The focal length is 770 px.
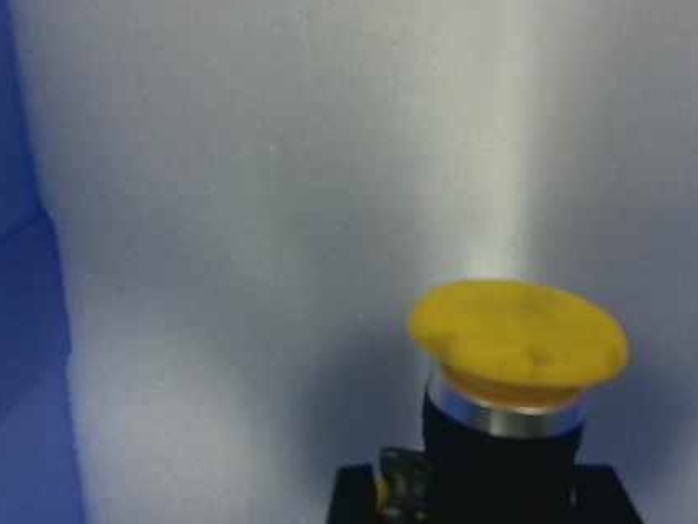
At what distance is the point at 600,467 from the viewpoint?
0.493ft

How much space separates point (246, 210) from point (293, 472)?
0.220ft

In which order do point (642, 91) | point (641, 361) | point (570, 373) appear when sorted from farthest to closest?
point (641, 361)
point (642, 91)
point (570, 373)

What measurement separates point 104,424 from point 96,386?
1.0cm

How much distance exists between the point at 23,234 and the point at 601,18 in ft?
0.41

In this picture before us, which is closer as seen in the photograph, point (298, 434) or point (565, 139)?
point (565, 139)

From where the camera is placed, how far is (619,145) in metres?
0.16

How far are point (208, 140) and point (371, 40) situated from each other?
4.0 cm

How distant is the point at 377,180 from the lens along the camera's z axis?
0.16m

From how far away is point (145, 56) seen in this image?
159 millimetres

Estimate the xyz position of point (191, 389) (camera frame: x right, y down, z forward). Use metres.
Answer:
(-0.037, 0.030, 0.185)

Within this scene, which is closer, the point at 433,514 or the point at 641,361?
the point at 433,514

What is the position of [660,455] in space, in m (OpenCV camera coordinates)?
(0.076, 0.047, 0.182)

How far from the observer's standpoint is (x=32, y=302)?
6.52 inches

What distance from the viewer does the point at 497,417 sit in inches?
5.18

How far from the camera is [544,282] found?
6.67 inches

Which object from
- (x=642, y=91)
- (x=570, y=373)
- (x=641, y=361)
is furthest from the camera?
(x=641, y=361)

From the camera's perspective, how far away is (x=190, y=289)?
0.577 feet

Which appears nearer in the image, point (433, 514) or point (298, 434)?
point (433, 514)

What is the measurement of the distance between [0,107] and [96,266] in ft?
0.13

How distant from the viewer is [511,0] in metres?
0.15

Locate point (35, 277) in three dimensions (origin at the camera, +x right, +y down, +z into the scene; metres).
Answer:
(-0.065, 0.003, 0.166)
